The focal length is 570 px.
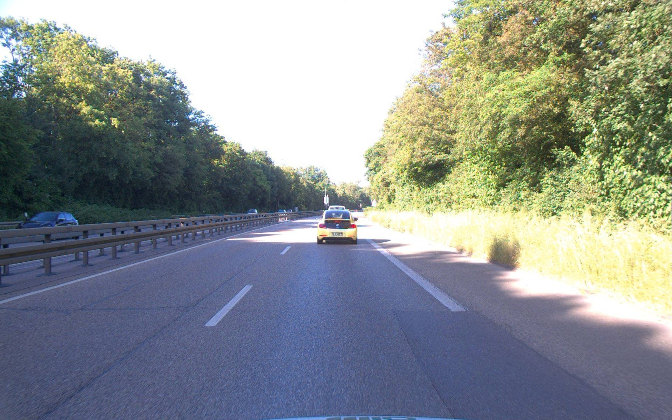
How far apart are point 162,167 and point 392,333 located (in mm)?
66858

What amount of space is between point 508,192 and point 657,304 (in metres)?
19.9

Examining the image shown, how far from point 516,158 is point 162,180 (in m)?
51.0

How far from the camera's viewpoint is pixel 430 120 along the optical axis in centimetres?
3845

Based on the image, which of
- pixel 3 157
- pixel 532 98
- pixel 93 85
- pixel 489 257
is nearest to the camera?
pixel 489 257

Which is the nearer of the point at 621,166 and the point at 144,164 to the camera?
the point at 621,166

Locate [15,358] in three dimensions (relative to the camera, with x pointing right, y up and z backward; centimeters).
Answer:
(-320, -142, -554)

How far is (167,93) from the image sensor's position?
75.4 metres

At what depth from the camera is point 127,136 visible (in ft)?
202

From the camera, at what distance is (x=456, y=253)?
20.1 meters

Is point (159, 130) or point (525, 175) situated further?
point (159, 130)

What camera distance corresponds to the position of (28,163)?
40.1 m

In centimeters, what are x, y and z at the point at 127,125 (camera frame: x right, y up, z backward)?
(-2482, 892, -6543)

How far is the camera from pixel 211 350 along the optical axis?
6075 mm

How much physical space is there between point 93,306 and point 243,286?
9.76 ft

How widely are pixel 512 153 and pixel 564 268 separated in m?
19.3

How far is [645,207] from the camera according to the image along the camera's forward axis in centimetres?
1438

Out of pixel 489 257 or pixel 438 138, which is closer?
pixel 489 257

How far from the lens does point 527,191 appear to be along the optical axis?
84.2 feet

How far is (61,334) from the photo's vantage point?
6690mm

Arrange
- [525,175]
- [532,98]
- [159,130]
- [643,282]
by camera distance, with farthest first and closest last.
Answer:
[159,130] > [525,175] > [532,98] > [643,282]

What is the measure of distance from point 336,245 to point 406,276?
407 inches

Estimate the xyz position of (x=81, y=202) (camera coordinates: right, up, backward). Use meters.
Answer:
(-24.25, 0.41, -52.73)
